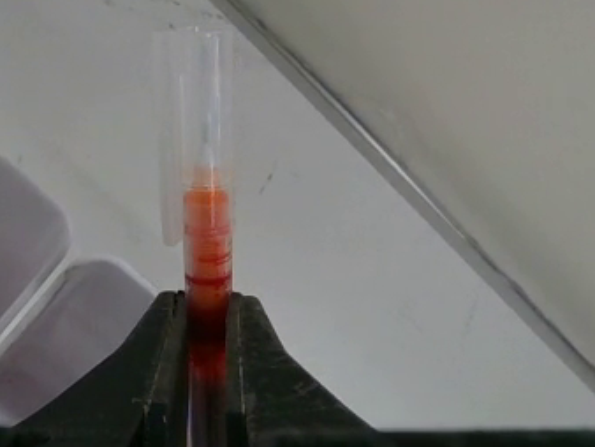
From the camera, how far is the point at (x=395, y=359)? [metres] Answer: 0.374 m
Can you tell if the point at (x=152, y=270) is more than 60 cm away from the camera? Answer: no
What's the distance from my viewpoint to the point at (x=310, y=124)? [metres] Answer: 0.407 m
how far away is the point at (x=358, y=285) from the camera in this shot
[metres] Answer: 0.380 m
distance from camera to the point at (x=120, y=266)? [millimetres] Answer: 170 mm
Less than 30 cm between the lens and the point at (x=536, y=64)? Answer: no
